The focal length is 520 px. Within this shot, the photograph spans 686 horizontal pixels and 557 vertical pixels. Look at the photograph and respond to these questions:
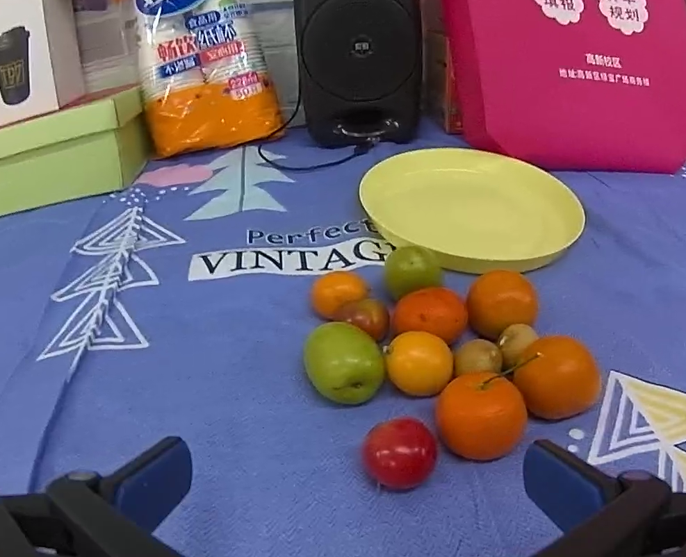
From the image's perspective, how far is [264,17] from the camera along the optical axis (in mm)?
575

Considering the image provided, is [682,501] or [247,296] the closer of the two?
[682,501]

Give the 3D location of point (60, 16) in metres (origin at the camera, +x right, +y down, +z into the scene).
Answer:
(-0.315, -0.299, 0.465)

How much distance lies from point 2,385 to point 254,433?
17.5 centimetres

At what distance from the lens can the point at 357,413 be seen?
0.257 meters

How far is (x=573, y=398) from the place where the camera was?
0.228m

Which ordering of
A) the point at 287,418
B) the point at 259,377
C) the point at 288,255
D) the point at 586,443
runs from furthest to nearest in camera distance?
the point at 288,255 > the point at 259,377 > the point at 287,418 > the point at 586,443

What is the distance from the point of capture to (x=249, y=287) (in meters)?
0.348

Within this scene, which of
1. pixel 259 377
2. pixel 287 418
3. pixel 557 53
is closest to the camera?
pixel 287 418

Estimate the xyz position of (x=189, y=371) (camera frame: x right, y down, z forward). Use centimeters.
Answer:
(-8.8, 5.2, 28.4)

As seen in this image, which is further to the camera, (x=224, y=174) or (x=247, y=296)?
(x=224, y=174)

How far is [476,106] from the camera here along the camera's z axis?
1.540 feet

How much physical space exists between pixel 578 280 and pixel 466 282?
84mm

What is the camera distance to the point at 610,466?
206 mm

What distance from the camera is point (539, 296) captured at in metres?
0.329

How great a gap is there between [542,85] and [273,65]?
32.7 cm

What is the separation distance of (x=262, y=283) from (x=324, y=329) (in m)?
0.097

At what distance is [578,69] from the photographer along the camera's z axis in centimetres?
46.1

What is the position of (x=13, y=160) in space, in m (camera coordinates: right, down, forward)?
(-0.338, -0.127, 0.448)

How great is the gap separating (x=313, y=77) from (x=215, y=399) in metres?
0.363

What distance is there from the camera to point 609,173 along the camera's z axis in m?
0.495

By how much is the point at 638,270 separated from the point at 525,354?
0.183 meters

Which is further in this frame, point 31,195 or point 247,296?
point 31,195
